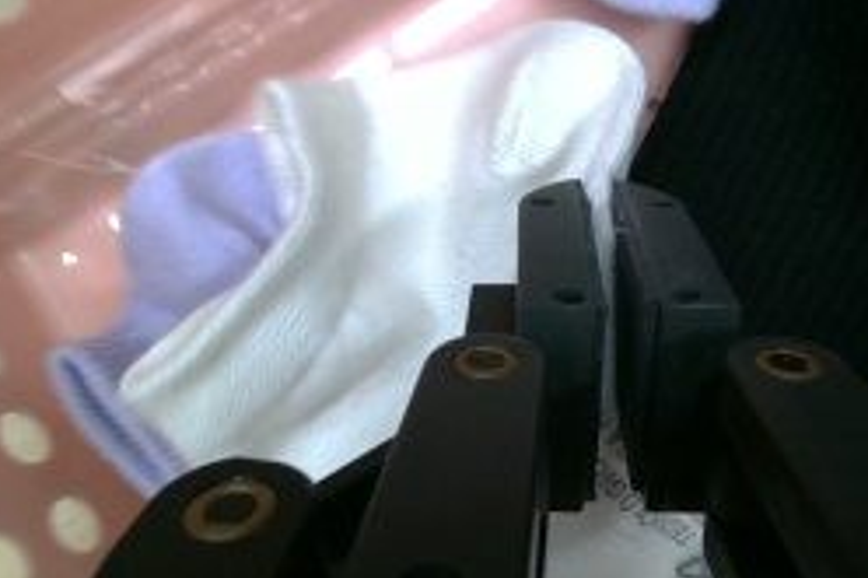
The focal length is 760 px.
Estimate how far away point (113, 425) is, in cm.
10.8
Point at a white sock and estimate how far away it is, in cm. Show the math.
Pixel: (407, 152)
Opposite edges: (148, 423), (590, 25)
Size in the image = sqrt((590 - 148)^2 + (423 - 25)^2) = 595 px
True size ≈ 8.4 cm
Depth = focal length * true size / size in the image = 760 * 8.4 / 595 = 10.7 cm
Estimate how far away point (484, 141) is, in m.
0.117
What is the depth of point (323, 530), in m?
0.065
